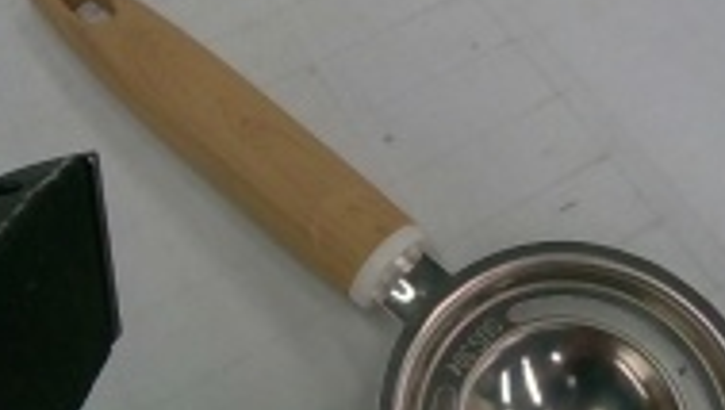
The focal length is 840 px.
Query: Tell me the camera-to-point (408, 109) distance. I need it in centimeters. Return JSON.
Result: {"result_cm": 20.1}
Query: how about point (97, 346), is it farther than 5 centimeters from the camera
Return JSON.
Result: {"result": true}
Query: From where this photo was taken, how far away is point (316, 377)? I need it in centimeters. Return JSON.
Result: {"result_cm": 17.3}
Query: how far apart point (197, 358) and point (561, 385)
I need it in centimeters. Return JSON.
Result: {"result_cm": 7.4}
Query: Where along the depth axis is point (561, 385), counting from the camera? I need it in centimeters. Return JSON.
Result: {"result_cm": 16.2}
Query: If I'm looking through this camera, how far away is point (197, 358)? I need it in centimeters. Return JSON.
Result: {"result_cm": 17.6}
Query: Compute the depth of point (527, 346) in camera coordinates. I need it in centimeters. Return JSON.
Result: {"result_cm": 16.4}
